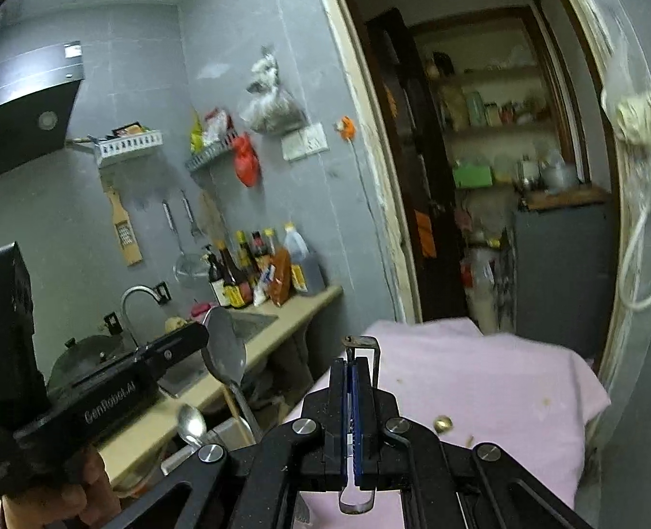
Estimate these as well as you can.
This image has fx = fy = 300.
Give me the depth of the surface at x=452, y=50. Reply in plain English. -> The surface at x=452, y=50 appears at a camera distance of 1.517 meters.
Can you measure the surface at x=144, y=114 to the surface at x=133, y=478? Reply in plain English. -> The real-world distance between the surface at x=144, y=114 and the surface at x=133, y=478 is approximately 1.232 meters.
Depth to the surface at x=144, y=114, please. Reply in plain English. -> The camera is separated from the surface at x=144, y=114 by 0.939 meters.
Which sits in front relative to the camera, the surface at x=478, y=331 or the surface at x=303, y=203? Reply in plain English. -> Of the surface at x=478, y=331 and the surface at x=303, y=203, the camera is closer to the surface at x=478, y=331.
